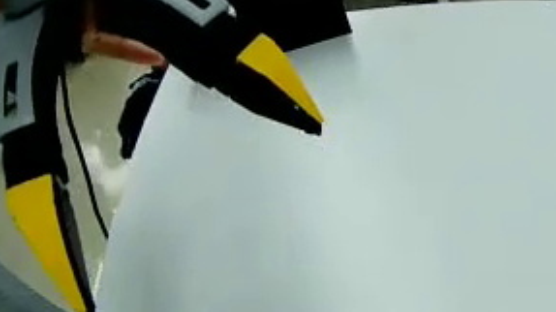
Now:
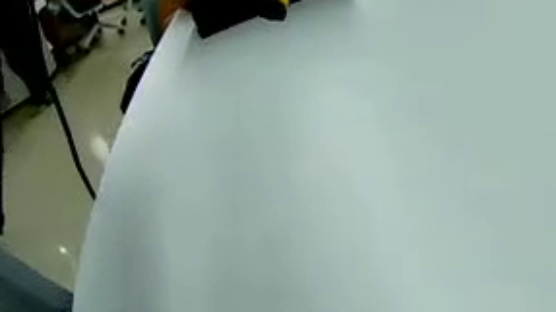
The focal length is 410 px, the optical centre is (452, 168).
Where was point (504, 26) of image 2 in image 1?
[493, 88]
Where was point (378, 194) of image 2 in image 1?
[375, 256]
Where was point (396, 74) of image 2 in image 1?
[391, 137]
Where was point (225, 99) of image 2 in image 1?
[232, 149]
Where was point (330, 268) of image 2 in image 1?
out of view
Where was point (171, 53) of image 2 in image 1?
[179, 96]
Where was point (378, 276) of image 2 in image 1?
out of view
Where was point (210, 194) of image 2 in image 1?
[221, 245]
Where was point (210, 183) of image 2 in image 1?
[221, 233]
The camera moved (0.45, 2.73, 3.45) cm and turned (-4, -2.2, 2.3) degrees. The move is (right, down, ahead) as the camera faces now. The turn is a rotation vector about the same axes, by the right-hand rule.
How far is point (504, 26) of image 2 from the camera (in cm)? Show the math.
Same point in image 1: (493, 88)
Lens distortion: too large to triangulate
Depth by eye ≈ 42.0 cm
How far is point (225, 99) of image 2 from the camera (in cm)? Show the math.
Same point in image 1: (232, 149)
Lens distortion: too large to triangulate
Depth by eye ≈ 32.3 cm
